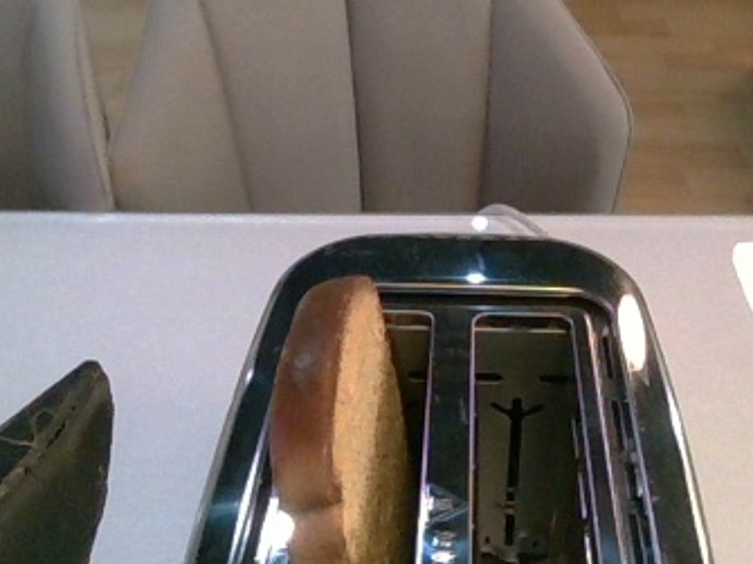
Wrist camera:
Q: How far forward is the bread located at [342, 470], measured from the fingertips along where the gripper points (cm)? A rough figure will do.
A: 10 centimeters
Q: To aim the TCP right at the bread located at [342, 470], is that up or down in the image?
A: down
